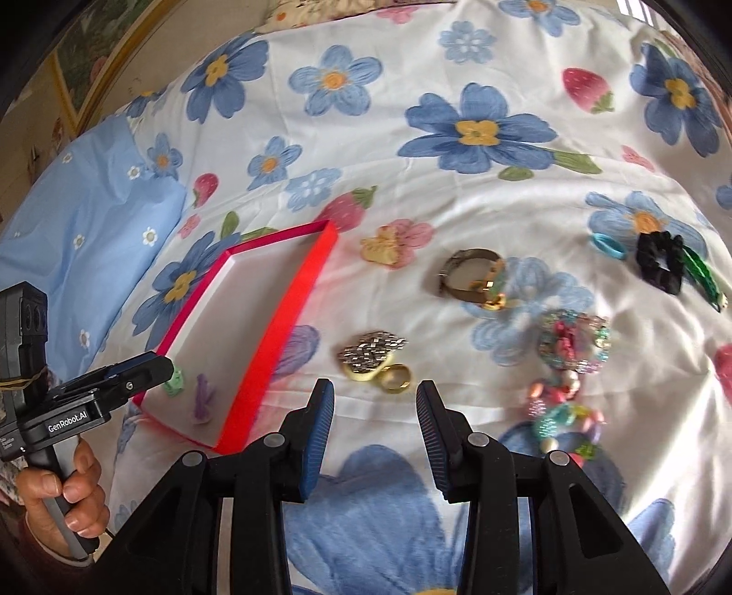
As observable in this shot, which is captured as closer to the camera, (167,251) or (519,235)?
(519,235)

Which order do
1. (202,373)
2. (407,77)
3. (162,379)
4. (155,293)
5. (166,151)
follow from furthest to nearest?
(166,151) → (155,293) → (407,77) → (202,373) → (162,379)

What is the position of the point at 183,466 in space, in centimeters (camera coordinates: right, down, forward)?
(-5.4, 4.4, 5.8)

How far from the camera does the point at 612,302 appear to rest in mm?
167

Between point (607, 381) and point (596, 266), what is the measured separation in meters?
0.110

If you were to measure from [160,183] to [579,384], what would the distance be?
0.980 m

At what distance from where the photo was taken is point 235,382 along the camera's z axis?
247 millimetres

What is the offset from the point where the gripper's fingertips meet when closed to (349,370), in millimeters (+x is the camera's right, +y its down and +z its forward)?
(-18, 6, 82)

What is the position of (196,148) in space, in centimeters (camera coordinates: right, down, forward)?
(-45.9, -43.3, 54.1)

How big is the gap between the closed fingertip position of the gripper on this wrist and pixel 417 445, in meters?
0.055

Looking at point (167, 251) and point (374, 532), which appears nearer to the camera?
point (374, 532)

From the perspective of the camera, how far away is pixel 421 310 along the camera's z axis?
9.05 inches

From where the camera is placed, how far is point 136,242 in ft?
1.715

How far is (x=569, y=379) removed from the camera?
0.138 metres

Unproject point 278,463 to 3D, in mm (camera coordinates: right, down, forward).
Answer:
(-27, 43, 70)

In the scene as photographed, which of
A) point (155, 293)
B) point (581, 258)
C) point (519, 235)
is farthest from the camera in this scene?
point (155, 293)

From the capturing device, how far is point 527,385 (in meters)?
0.159

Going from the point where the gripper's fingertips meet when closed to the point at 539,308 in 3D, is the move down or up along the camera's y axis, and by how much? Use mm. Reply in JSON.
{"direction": "up", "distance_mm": 41}

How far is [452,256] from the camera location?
0.251 meters

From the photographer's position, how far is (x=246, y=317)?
0.311 metres

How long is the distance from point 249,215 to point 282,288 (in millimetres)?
281

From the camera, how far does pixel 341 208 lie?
398 mm

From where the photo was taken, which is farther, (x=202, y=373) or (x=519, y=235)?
(x=202, y=373)

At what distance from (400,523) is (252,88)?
719mm

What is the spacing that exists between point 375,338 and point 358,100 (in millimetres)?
475

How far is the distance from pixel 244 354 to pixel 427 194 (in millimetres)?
287

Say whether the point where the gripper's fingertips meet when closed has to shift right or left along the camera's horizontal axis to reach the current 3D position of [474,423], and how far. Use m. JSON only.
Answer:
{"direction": "right", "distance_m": 0.061}
